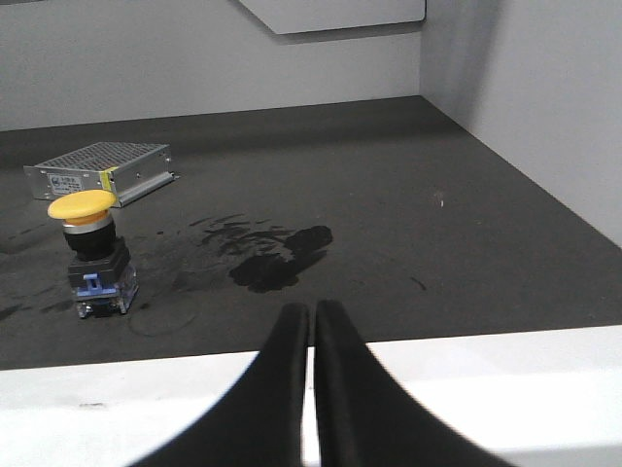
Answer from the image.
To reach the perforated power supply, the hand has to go left.
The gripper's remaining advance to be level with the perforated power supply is 397 millimeters.
